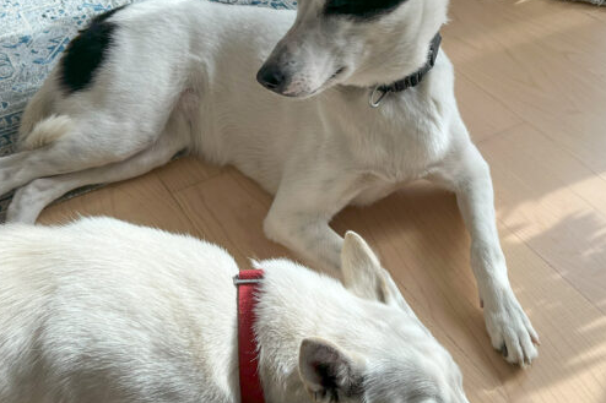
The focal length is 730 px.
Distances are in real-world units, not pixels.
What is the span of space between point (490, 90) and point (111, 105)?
3.41ft

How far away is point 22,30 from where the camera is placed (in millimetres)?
2254

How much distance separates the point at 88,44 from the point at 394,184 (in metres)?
0.79

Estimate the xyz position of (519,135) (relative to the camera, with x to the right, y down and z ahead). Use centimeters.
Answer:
(57, -17, 190)

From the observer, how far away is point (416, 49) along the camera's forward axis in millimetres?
1428

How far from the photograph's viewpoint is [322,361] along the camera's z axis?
106cm

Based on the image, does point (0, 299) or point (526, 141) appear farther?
point (526, 141)

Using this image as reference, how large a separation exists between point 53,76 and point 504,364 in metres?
1.22

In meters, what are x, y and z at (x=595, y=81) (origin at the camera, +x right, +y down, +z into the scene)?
(0.84, -0.34, 2.06)

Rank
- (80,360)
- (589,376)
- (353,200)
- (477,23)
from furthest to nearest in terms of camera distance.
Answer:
(477,23) > (353,200) > (589,376) > (80,360)

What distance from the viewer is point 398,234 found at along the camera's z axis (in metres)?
1.69

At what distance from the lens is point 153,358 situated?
1141mm

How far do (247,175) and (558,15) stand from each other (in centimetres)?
121

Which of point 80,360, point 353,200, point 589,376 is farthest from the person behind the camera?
point 353,200

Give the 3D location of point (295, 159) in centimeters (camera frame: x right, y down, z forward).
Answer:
(-2, -9, 165)

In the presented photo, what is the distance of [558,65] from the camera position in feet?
6.98

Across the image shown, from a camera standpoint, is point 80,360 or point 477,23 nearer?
point 80,360

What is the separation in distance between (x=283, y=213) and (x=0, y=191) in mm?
676

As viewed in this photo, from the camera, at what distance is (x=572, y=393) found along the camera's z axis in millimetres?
1369

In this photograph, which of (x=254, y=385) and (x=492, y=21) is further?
(x=492, y=21)

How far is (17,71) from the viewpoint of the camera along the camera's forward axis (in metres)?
2.10

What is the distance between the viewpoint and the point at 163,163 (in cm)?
187

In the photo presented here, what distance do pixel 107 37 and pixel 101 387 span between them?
91 centimetres
